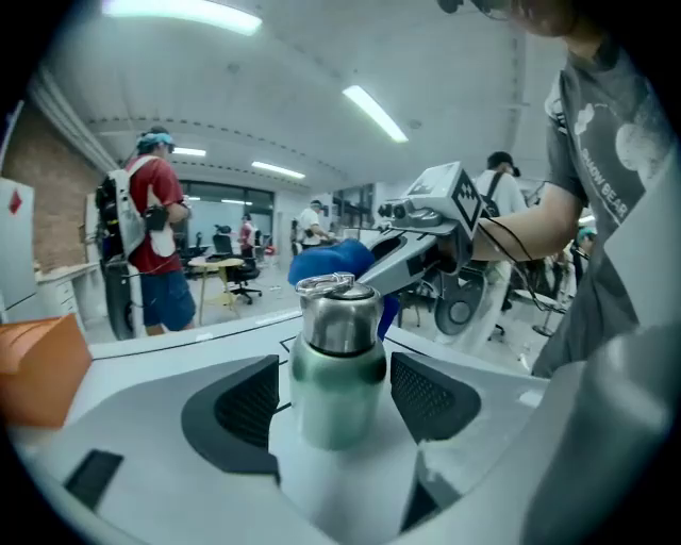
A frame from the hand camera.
- Pick the farther one: the spot at pixel [381, 175] or the spot at pixel [331, 402].
- The spot at pixel [381, 175].
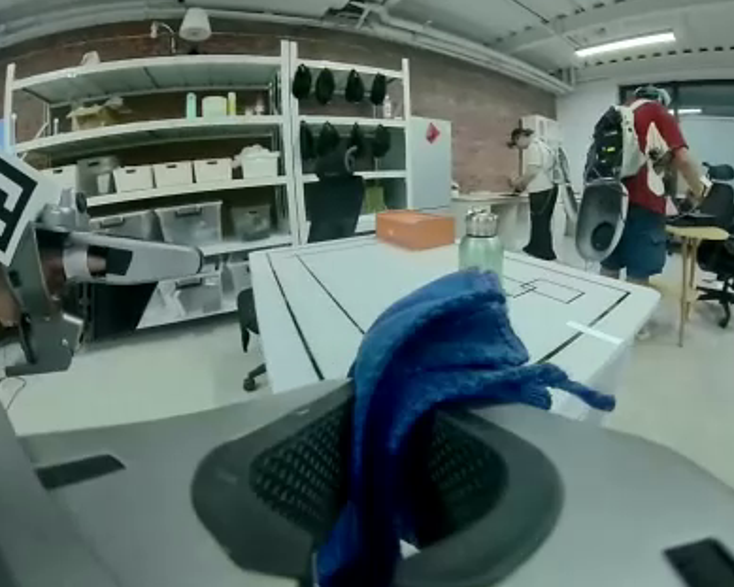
- Pick the farther one: the spot at pixel [240, 129] or the spot at pixel [482, 384].
- The spot at pixel [240, 129].
